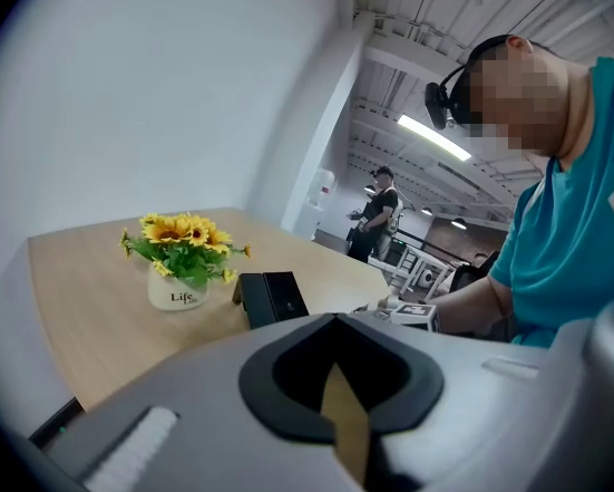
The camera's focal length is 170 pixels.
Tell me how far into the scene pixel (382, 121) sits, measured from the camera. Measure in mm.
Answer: approximately 2394 mm
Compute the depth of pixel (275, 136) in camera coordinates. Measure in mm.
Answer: approximately 1020 mm
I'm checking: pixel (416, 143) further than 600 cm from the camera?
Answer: nope
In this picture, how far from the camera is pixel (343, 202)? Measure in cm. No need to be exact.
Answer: approximately 396 cm
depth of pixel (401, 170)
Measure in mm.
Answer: approximately 3511 mm
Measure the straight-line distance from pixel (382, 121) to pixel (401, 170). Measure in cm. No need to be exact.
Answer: approximately 154 cm
